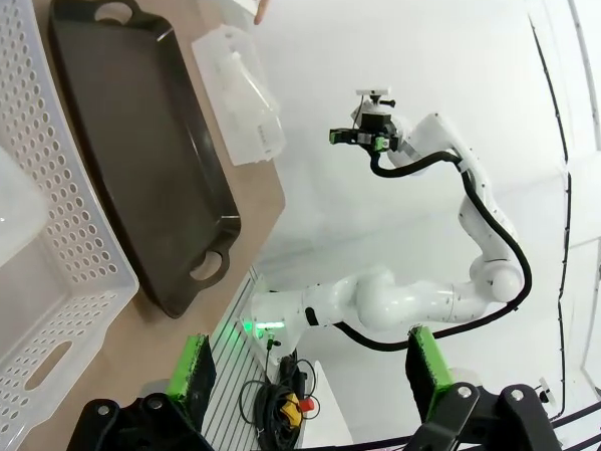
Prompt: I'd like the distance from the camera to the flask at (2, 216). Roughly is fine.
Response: 15 cm.

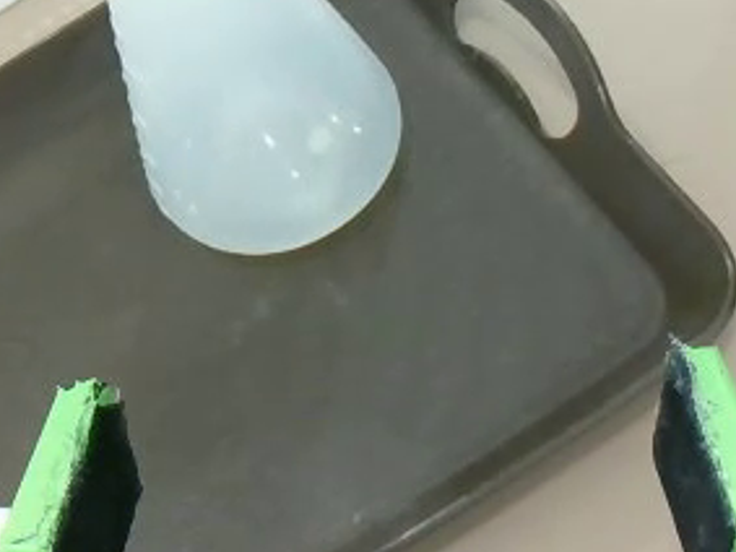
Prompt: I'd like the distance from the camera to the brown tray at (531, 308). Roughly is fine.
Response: 34 cm.

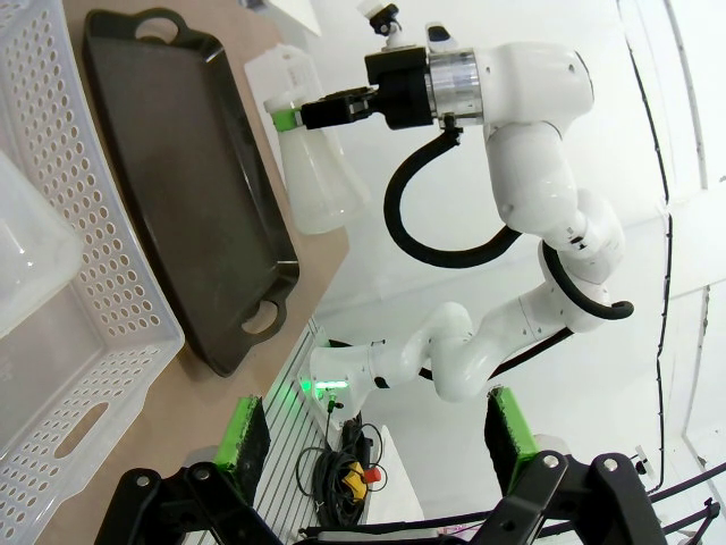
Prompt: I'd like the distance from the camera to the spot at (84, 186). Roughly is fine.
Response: 22 cm.

